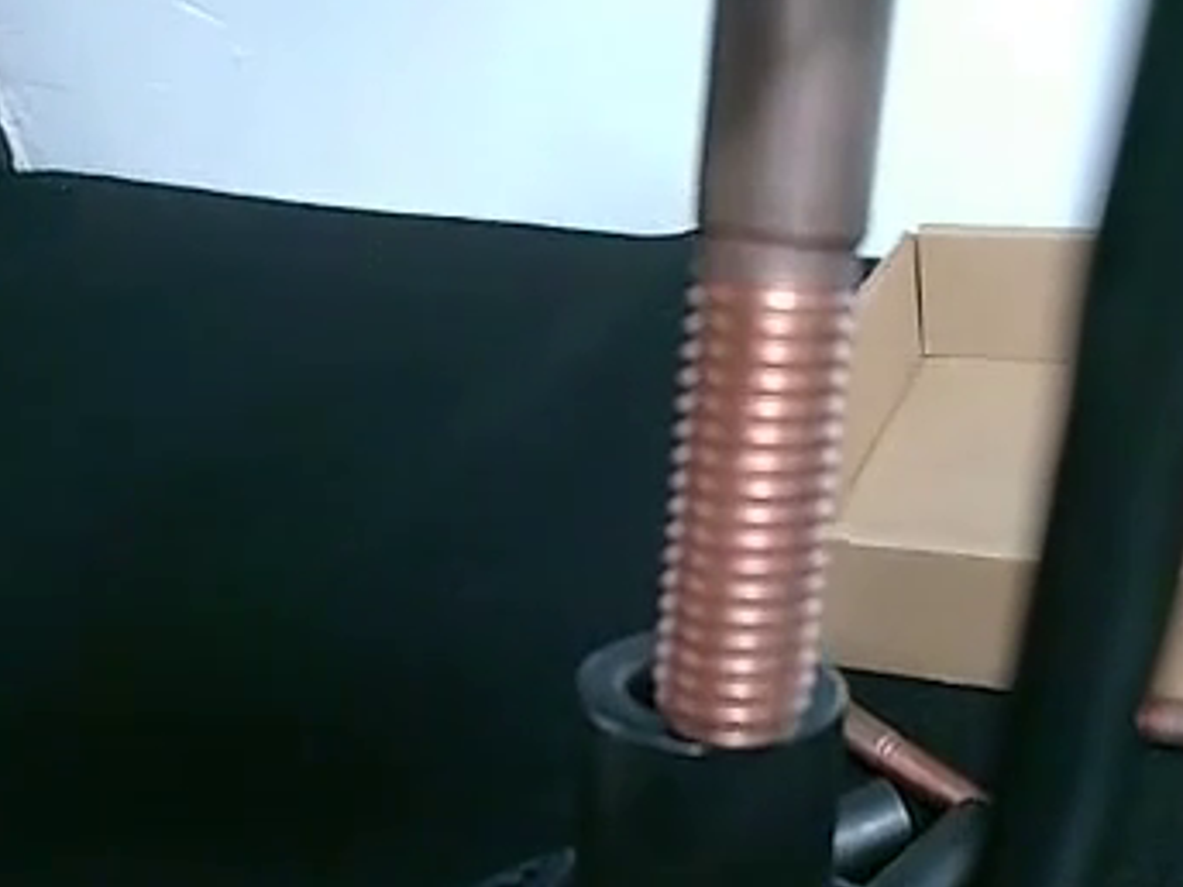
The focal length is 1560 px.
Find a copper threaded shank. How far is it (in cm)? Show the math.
Location: (765, 345)
Edge pixels: (729, 742), (773, 284)
Size in pixels = √((773 - 729)² + (742 - 284)²) = 460 px
Actual size ≈ 2.9 cm
Depth = focal length · actual size / size in pixels = 1560 · 2.9 / 460 = 9.8 cm
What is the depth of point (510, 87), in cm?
53.8
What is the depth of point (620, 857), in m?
0.106
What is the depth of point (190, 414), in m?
0.495
